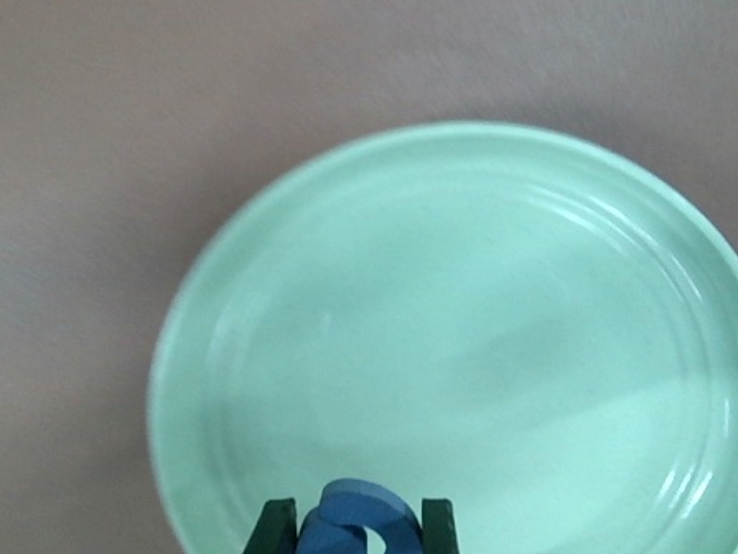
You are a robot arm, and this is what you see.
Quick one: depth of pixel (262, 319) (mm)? 212 millimeters
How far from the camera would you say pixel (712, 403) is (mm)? 196 millimeters
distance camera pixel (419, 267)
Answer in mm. 206 millimeters
